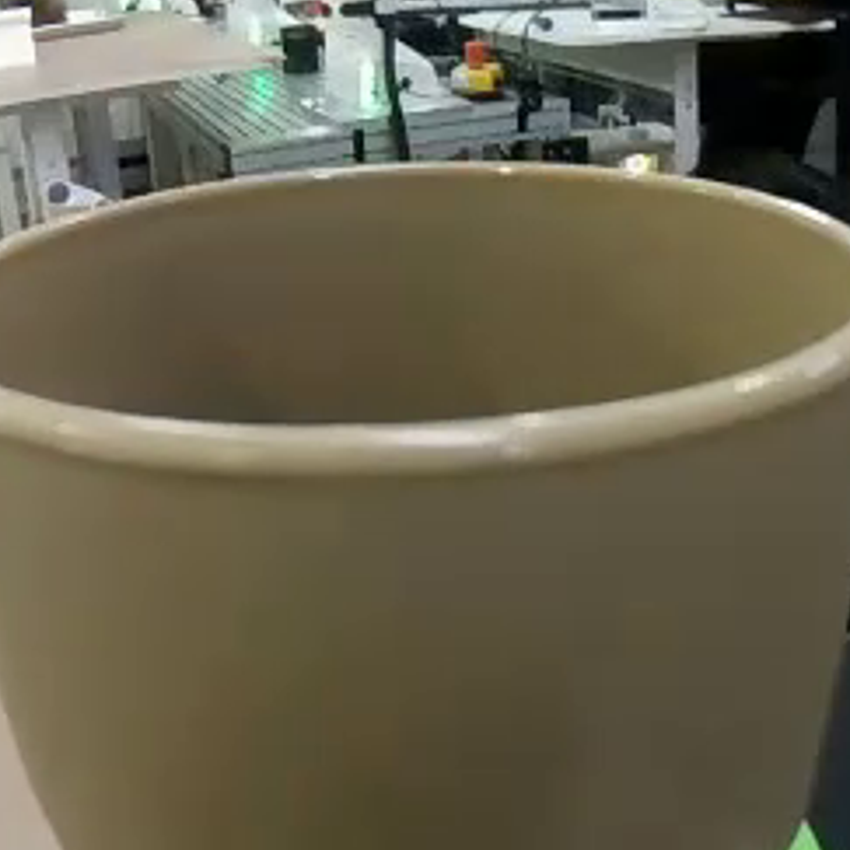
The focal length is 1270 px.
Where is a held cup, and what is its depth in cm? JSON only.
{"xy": [404, 648], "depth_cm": 6.6}
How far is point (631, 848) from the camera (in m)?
0.08
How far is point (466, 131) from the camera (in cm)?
207.4
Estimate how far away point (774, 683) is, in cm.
8.0
